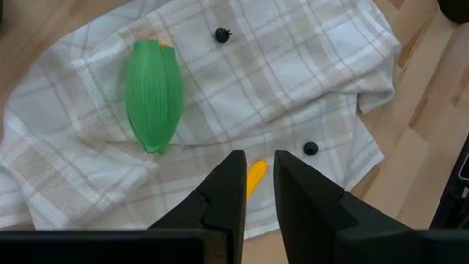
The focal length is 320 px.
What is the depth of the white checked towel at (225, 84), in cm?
30.5
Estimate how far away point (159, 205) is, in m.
0.293
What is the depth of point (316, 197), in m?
0.071
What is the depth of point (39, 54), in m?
0.273
